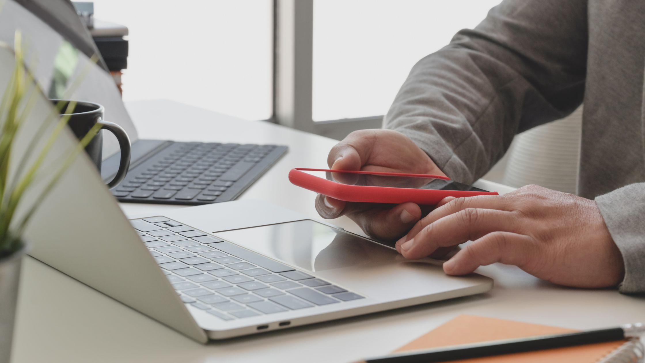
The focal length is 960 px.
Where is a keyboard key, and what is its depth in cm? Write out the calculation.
Location: (253, 257)
Edges: (200, 237), (293, 269)
Span in the image = sqrt((293 - 200)^2 + (269 - 237)^2) = 98 px
True span: about 7.8 cm
Depth = focal length * true span / span in the image = 960 * 7.8 / 98 = 76.4 cm
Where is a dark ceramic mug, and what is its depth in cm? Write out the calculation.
Location: (96, 143)
Edges: (68, 100), (126, 173)
Span in the image = sqrt((126 - 68)^2 + (173 - 100)^2) = 93 px
True span: about 8.3 cm
Depth = focal length * true span / span in the image = 960 * 8.3 / 93 = 85.7 cm
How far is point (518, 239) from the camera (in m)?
0.750
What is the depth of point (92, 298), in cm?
70.4
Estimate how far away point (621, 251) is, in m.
0.744
